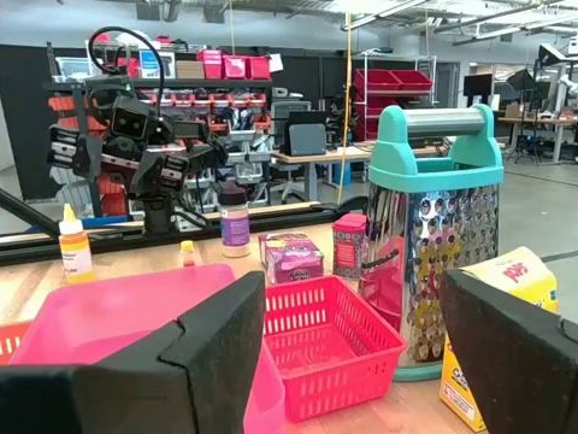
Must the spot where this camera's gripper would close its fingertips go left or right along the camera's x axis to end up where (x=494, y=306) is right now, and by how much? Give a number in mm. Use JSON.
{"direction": "right", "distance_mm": 25}

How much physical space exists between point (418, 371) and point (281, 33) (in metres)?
4.66

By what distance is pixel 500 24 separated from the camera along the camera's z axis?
4.50 metres

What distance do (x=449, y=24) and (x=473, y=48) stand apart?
0.46 m

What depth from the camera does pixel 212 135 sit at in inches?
37.28

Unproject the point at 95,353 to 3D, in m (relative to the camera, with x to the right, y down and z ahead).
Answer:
(-0.202, 0.143, 0.416)

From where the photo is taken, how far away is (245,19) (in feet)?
14.22

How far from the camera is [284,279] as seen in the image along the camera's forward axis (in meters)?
0.54

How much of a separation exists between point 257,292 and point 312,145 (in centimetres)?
211.0

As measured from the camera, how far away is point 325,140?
219.9 cm

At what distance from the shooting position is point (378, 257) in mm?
363

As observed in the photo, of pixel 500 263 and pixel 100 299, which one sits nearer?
pixel 500 263

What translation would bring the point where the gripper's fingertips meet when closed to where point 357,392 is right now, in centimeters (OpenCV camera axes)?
(3.8, 12.4, 20.3)

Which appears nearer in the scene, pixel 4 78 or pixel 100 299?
pixel 100 299

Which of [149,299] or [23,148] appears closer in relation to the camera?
[149,299]

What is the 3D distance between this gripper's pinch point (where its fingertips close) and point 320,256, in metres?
0.44

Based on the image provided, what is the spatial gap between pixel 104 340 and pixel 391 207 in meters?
0.34

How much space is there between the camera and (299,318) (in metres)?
0.43

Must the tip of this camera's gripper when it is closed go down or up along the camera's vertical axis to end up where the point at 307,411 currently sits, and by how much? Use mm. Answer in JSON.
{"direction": "down", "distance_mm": 135}

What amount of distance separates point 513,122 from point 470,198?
5030mm

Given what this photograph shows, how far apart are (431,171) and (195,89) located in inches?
87.74

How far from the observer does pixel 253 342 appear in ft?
0.30

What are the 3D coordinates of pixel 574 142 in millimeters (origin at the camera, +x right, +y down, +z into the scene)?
(3579, -928, 4590)

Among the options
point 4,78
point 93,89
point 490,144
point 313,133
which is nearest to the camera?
point 490,144

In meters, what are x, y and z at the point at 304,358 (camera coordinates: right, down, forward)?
(0.015, 0.141, 0.385)

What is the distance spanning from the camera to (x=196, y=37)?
4.30 metres

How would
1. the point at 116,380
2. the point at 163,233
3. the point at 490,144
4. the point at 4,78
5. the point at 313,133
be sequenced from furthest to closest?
the point at 4,78
the point at 313,133
the point at 163,233
the point at 490,144
the point at 116,380
